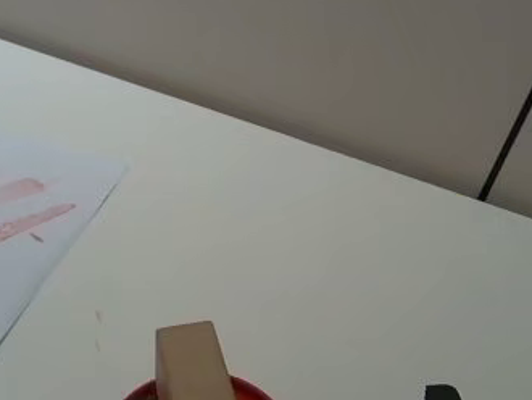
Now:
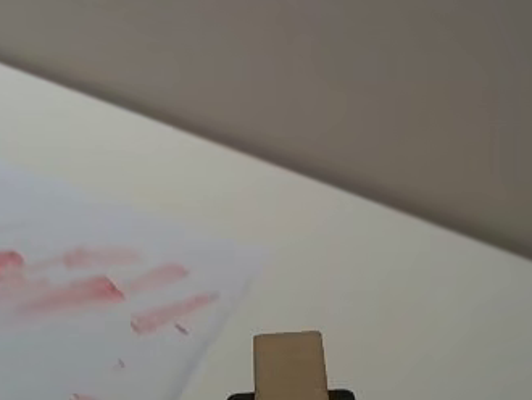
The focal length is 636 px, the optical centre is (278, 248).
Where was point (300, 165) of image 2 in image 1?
[168, 87]
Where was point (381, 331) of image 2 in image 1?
[238, 234]
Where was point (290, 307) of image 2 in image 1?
[149, 215]
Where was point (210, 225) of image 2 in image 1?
[69, 141]
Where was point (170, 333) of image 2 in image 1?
[24, 241]
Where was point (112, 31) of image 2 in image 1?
out of view
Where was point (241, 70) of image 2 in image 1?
out of view
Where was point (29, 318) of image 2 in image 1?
out of view
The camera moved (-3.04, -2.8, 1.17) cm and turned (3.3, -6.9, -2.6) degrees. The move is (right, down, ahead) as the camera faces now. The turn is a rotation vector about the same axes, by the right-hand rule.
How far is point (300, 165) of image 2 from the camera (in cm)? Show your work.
Match in image 1: (168, 87)
Lens distortion: small
Corrected for the turn = (168, 87) rotated by (-3.3, 6.9, 2.6) degrees = (253, 124)
Parallax in x = 253 - 300 = -47 px
Pixels from centre = 253 - 278 = -25 px
Depth = (focal length * move right - pixels from centre * move ahead) / parallax = (636 * (-3.04) - (-25) * 1.17) / (-47) = (-1933.44 - (-29.25)) / (-47) = -1904.19 / (-47) = 40.5 cm
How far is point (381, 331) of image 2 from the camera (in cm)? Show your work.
Match in image 1: (238, 234)
Lens distortion: small
Corrected for the turn = (238, 234) rotated by (-3.3, 6.9, 2.6) degrees = (315, 271)
Parallax in x = 315 - 381 = -66 px
Pixels from centre = 315 - 278 = 37 px
Depth = (focal length * move right - pixels from centre * move ahead) / parallax = (636 * (-3.04) - 37 * 1.17) / (-66) = (-1933.44 - 43.29) / (-66) = -1976.73 / (-66) = 30.0 cm
